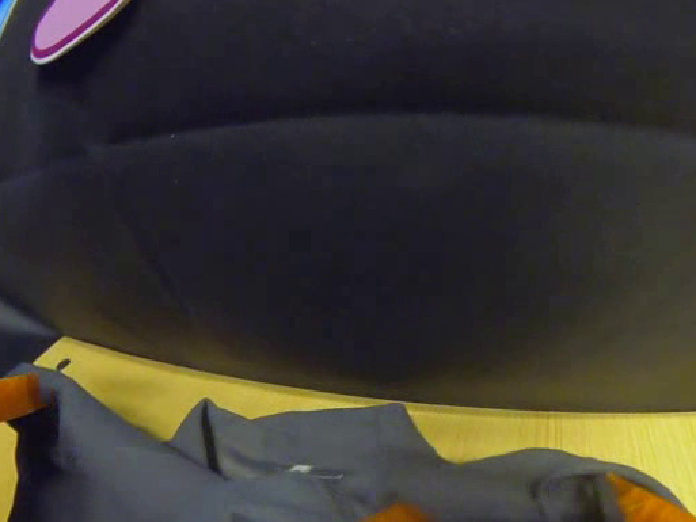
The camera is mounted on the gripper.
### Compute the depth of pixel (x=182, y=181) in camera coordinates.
About 0.226 m

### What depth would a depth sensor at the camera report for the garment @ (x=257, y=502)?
About 0.246 m

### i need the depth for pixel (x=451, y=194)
About 0.181 m

